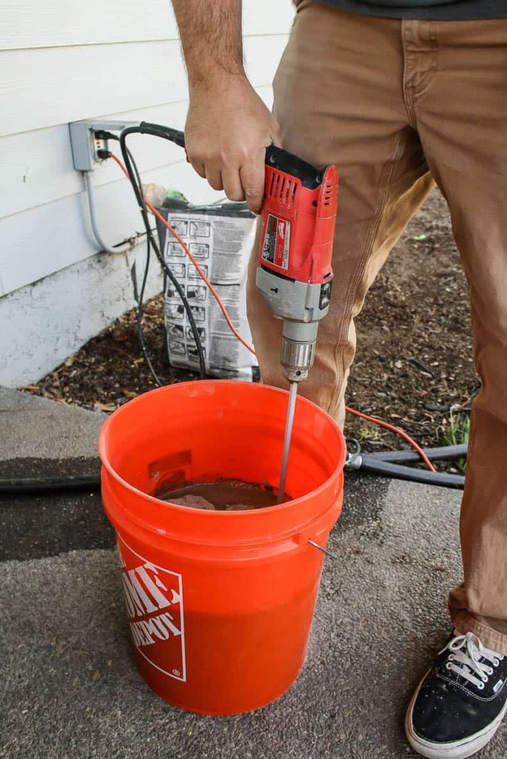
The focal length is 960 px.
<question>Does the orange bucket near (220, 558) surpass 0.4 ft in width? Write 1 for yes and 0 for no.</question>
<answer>1</answer>
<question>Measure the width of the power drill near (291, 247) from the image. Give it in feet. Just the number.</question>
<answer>0.3</answer>
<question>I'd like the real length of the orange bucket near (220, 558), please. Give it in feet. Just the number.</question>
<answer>1.4</answer>
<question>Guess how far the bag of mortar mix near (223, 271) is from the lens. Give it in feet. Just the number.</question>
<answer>6.2</answer>
